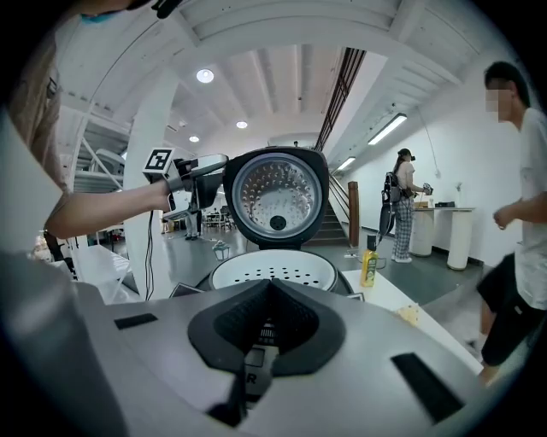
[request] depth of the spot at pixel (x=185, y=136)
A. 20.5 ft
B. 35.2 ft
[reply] A
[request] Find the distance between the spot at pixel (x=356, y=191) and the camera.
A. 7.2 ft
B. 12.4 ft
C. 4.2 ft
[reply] A
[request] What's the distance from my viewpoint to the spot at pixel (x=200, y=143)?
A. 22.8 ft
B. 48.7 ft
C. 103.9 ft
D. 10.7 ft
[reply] A
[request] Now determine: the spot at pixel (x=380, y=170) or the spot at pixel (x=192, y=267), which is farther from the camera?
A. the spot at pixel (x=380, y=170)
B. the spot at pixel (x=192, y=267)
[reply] A
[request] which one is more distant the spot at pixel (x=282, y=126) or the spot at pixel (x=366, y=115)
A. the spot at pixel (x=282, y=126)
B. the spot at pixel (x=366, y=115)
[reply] A
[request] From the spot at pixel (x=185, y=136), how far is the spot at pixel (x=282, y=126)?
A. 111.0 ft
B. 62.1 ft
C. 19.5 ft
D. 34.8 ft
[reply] C
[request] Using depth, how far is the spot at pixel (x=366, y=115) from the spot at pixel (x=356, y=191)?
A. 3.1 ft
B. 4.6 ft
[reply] B
